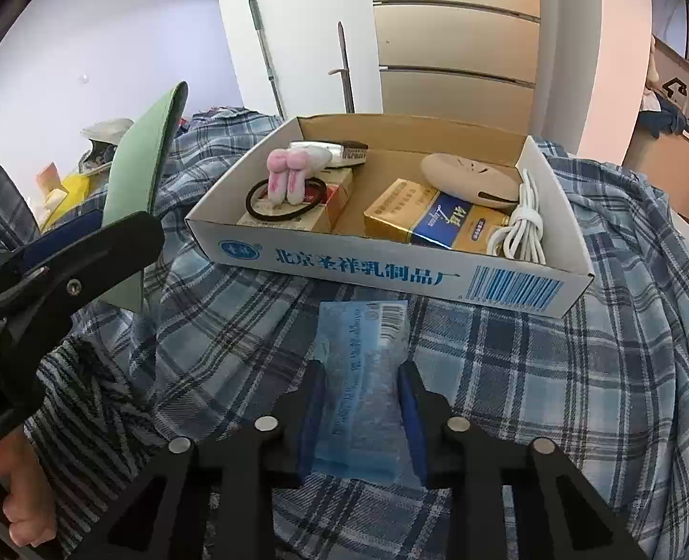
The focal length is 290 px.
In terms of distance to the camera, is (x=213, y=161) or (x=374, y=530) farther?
(x=213, y=161)

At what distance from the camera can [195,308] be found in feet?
0.578

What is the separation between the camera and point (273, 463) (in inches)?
2.48

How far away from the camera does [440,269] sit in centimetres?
13.6

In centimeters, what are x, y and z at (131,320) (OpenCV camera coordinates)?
(-16.2, 2.8, 17.6)

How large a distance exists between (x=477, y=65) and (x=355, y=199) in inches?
33.71

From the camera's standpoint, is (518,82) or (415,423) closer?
(415,423)

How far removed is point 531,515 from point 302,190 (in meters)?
0.197

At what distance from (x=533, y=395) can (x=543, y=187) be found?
0.157 meters

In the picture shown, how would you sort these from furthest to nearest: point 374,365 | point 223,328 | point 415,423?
1. point 223,328
2. point 374,365
3. point 415,423

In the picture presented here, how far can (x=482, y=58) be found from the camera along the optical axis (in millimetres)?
638

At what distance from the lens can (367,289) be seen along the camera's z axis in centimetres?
16.7

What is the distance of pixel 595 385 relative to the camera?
10.8cm

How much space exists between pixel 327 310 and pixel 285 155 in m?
0.113

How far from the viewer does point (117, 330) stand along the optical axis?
17.2 centimetres

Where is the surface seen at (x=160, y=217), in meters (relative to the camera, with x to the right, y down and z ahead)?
(-0.171, -0.059, 0.228)

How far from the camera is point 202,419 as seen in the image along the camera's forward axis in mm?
123

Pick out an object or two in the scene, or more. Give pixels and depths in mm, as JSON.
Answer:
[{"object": "cardboard box", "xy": [349, 262], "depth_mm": 152}, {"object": "blue plaid cloth", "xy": [549, 381], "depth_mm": 117}]
